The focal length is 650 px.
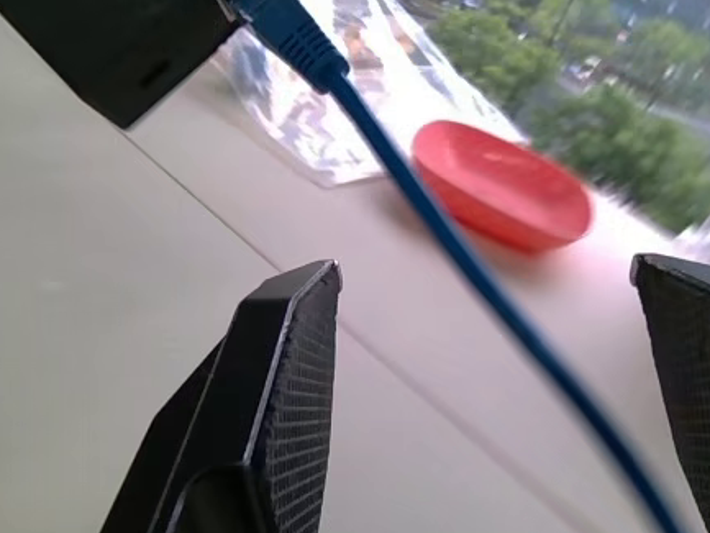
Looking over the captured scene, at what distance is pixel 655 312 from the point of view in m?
0.09

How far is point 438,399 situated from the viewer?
12.21 inches

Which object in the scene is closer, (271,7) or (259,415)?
(259,415)

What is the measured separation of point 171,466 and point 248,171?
0.39m

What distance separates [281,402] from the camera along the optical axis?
0.07 m

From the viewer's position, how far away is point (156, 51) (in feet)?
0.41

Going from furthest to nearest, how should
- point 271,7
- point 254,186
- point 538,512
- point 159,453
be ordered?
point 254,186 → point 538,512 → point 271,7 → point 159,453

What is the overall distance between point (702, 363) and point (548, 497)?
223 mm

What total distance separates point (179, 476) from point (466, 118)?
61.6 cm

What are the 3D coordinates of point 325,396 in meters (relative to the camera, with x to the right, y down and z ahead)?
(-0.004, 0.017, 0.085)

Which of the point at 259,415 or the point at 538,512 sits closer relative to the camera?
the point at 259,415

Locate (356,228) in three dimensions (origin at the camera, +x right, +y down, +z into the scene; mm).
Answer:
(2, -25, 426)

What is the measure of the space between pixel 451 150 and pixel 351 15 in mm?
158

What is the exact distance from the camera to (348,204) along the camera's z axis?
0.45 m

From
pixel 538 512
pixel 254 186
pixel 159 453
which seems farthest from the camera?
pixel 254 186

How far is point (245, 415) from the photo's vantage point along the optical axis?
2.56 inches

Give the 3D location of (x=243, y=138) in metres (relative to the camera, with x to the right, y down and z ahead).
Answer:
(-0.081, -0.094, 0.482)

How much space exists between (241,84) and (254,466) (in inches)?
19.16

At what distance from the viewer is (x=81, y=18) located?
4.84 inches

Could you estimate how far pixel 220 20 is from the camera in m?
0.13

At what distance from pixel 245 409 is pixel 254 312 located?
0.01 metres

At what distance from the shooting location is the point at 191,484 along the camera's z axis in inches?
2.34
